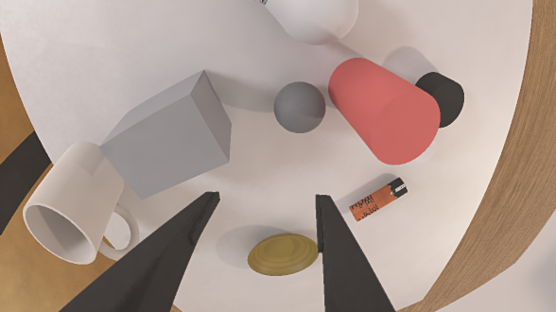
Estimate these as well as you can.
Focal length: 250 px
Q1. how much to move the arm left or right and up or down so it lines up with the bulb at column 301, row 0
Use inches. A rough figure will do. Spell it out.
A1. one inch right, then four inches up

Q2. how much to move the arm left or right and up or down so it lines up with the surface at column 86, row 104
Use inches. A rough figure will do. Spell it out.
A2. seven inches left, then two inches up

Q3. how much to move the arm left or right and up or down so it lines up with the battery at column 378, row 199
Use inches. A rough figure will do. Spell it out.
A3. four inches right, then three inches down

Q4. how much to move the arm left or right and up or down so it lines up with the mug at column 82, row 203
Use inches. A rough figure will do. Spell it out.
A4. six inches left, then one inch down

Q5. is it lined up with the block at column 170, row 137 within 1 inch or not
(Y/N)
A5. N

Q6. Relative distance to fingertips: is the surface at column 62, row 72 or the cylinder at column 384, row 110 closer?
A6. the cylinder at column 384, row 110

